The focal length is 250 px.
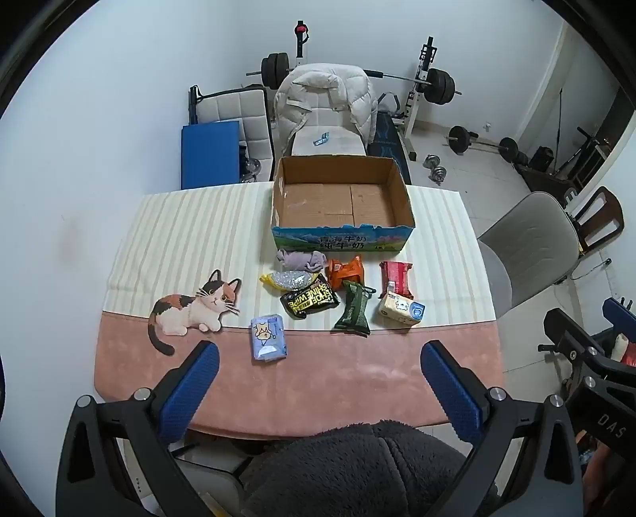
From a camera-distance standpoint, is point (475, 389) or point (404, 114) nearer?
point (475, 389)

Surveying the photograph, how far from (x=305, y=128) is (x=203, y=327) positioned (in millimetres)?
1316

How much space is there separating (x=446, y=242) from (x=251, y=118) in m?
1.044

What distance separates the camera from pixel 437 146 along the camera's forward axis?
6.325 feet

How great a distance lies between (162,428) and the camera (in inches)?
2.45

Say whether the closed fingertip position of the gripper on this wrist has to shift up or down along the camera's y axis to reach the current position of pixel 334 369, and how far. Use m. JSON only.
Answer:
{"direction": "down", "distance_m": 0.184}

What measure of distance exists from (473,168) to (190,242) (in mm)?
2349

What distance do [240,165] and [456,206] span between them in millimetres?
1043

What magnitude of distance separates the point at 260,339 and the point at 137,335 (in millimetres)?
375

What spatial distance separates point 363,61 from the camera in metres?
1.446

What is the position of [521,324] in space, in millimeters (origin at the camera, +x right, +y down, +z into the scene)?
(1381, 379, 1210)

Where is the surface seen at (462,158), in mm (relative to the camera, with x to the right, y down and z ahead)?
(1382, -1069, 1883)

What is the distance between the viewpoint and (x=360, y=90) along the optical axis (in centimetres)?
111.1

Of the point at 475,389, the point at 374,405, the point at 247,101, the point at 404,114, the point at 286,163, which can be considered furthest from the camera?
the point at 404,114

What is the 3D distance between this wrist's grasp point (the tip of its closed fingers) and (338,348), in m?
0.421

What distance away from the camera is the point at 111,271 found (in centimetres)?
58.8

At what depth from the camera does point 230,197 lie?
28.09 inches

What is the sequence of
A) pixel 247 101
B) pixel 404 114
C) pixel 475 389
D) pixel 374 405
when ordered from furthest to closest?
pixel 404 114 → pixel 247 101 → pixel 374 405 → pixel 475 389

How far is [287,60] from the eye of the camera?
1283 millimetres

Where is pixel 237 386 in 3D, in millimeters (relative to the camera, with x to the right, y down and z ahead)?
(-183, 262, 482)

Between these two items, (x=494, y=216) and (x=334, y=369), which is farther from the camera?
(x=494, y=216)

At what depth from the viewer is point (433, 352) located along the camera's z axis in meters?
0.103

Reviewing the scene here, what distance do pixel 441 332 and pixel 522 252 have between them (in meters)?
0.692

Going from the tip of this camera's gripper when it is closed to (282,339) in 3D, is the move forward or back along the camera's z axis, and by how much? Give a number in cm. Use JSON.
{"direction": "forward", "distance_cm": 37.8}

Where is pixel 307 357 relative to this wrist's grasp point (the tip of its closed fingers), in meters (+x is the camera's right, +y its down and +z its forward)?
(-0.025, 0.159, 0.384)

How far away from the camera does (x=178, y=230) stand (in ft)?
2.163

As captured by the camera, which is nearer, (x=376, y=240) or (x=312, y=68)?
(x=376, y=240)
